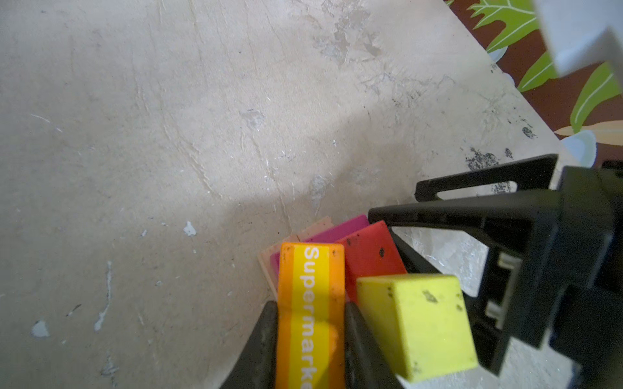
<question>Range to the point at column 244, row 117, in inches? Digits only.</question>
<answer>6.4</answer>
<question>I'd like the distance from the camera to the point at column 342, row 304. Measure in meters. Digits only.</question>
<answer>0.090</answer>
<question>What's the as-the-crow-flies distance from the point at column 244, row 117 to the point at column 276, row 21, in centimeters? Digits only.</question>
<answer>10.7</answer>
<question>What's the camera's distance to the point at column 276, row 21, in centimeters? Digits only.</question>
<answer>20.4</answer>
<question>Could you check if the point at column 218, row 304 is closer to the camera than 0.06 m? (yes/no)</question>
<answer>No</answer>
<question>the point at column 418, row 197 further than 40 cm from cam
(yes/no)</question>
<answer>No</answer>
